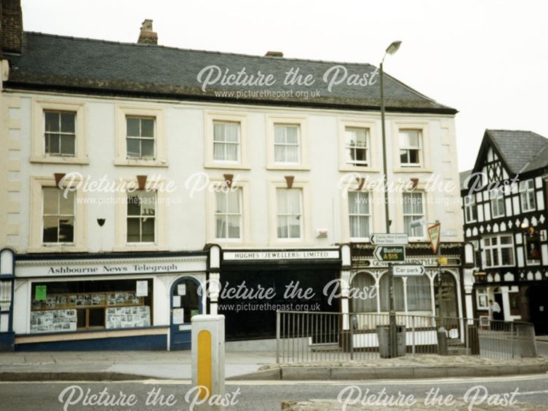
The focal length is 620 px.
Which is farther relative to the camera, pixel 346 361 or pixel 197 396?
pixel 346 361

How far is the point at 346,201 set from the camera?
76.3 ft

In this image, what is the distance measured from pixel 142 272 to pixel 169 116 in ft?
18.3

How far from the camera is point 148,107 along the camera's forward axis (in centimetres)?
2161

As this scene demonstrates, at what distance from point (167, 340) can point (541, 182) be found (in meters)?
26.4

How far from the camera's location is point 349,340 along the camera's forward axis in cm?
1574

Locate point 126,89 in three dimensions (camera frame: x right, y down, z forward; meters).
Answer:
(-5.07, -4.00, 21.33)

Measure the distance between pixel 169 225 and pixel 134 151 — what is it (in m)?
2.84

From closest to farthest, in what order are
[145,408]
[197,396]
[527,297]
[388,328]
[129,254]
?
[197,396] < [145,408] < [388,328] < [129,254] < [527,297]

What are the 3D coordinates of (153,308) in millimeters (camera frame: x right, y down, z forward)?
(-4007, 3446, 20833)

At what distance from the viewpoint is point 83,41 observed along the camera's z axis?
78.5 feet

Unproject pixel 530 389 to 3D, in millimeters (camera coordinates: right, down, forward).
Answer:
(5101, 3654, 12234)

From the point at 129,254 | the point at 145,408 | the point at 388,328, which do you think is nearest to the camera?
the point at 145,408

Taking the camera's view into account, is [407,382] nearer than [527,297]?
Yes

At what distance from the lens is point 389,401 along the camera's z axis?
33.3 feet

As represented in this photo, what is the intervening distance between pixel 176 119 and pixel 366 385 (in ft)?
42.1

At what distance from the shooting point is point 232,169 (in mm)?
22284

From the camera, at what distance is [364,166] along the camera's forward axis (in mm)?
23887

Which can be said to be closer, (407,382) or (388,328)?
(407,382)

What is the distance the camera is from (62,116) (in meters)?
20.9

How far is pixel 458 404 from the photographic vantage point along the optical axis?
30.0 ft

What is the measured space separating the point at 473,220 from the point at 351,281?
24.8 metres

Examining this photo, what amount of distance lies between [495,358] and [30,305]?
14049 mm
